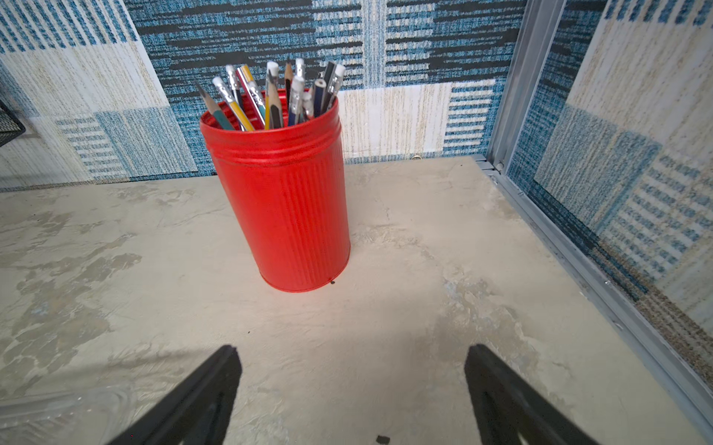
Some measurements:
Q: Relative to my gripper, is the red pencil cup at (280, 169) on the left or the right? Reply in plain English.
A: Confirmed: left.
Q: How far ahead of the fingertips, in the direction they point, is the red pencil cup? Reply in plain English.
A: Approx. 11.7 cm.
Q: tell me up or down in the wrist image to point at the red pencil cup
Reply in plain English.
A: Direction: up.
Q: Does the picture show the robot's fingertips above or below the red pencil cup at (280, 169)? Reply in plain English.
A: The robot's fingertips appear below the red pencil cup at (280, 169) in the picture.
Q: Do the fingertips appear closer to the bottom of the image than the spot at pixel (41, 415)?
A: No.
